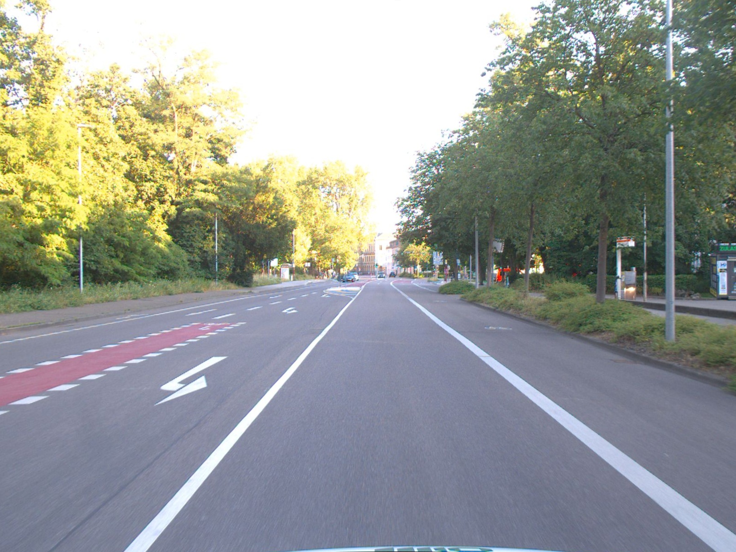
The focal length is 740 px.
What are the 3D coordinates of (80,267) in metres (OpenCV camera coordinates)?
(-15.85, -0.47, 41.53)

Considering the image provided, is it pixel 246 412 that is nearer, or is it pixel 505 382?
pixel 246 412

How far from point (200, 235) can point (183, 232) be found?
4.90ft

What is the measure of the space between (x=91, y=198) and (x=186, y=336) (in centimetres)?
2676

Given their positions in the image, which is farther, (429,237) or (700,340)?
(429,237)

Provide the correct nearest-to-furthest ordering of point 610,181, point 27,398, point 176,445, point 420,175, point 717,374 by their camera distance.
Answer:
point 176,445
point 27,398
point 717,374
point 610,181
point 420,175

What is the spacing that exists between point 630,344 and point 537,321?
8.21 metres

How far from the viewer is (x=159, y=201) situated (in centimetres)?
6143

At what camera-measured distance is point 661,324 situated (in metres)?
15.5

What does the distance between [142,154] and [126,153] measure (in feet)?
9.24

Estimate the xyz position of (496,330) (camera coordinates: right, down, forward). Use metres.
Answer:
(3.43, 1.38, 19.77)

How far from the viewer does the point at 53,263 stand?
34.6m

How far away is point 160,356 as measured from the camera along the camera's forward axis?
1367 cm

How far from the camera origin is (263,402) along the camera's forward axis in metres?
8.64

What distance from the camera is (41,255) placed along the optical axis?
34.9 m

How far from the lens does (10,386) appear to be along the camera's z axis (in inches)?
413

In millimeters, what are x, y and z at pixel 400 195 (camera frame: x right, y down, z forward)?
(2741, -6444, 62630)

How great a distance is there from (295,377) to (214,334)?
8.48 metres

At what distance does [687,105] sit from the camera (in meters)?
11.3

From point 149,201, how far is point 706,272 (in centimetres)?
4731

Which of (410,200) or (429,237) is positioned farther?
(410,200)

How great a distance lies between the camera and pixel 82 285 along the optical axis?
38153 millimetres

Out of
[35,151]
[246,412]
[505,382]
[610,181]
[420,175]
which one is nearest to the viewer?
[246,412]
